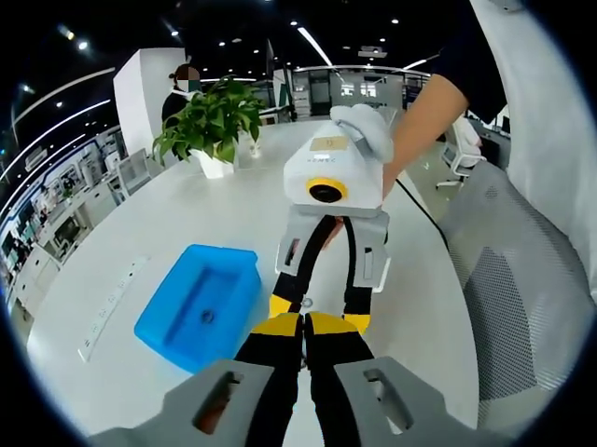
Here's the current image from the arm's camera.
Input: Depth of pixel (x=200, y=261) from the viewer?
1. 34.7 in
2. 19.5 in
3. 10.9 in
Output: 3
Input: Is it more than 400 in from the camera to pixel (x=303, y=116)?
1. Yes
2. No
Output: 2
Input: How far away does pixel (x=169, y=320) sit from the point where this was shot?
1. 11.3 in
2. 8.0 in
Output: 2
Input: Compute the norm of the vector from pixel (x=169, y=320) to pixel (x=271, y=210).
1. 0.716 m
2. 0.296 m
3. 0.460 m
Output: 2
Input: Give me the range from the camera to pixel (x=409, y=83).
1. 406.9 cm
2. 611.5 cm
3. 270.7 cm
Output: 1
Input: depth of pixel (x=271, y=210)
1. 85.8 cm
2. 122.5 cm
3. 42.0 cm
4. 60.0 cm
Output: 3
